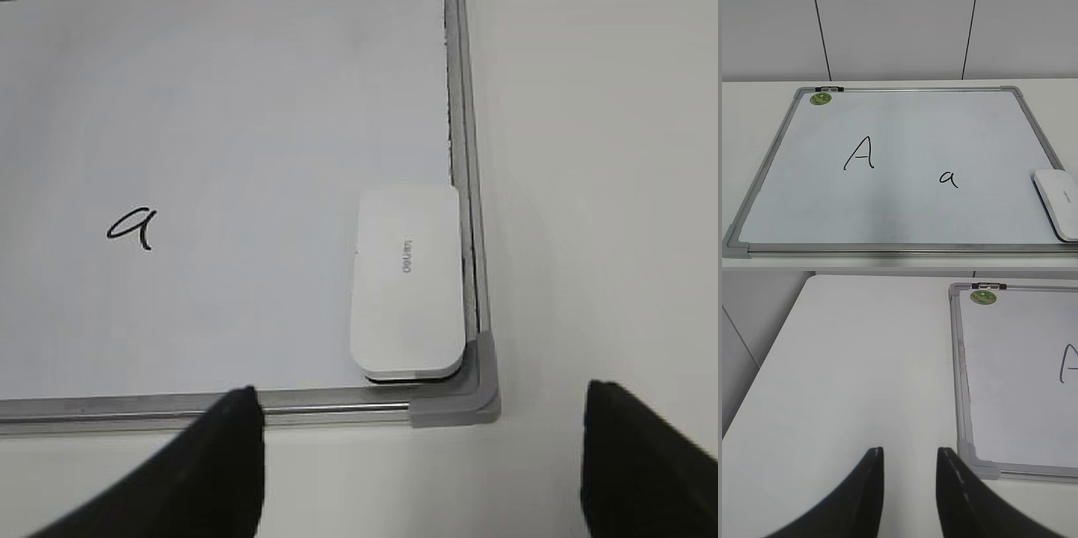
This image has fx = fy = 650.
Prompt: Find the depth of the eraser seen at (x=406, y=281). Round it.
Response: Around 15 inches.

